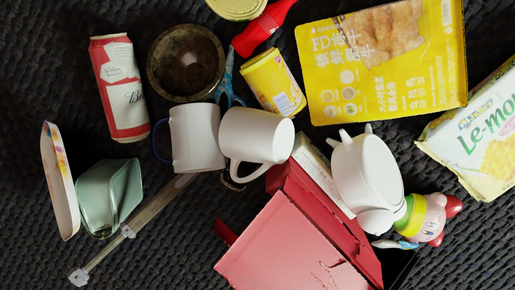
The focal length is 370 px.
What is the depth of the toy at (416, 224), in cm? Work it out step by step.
Opposite edges: (371, 244), (462, 203)
Actual span ≈ 17.2 cm
Apparent span = √((462 − 371)² + (244 − 203)²) = 100 px
Distance from the camera = focal length × actual span ÷ apparent span = 370 × 17.2 ÷ 100 = 63.6 cm
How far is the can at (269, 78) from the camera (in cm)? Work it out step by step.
Opposite edges: (255, 56), (292, 118)
Actual span ≈ 11.1 cm
Apparent span = √((292 − 255)² + (118 − 56)²) = 72 px
Distance from the camera = focal length × actual span ÷ apparent span = 370 × 11.1 ÷ 72 = 57.0 cm
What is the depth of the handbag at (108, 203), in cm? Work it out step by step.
Opposite edges: (105, 158), (104, 239)
Actual span ≈ 13.8 cm
Apparent span = √((105 − 104)² + (239 − 158)²) = 81 px
Distance from the camera = focal length × actual span ÷ apparent span = 370 × 13.8 ÷ 81 = 63.0 cm
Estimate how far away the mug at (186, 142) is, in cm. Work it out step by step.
Opposite edges: (150, 138), (218, 138)
Actual span ≈ 10.4 cm
Apparent span = 218 − 150 = 68 px
Distance from the camera = focal length × actual span ÷ apparent span = 370 × 10.4 ÷ 68 = 56.6 cm
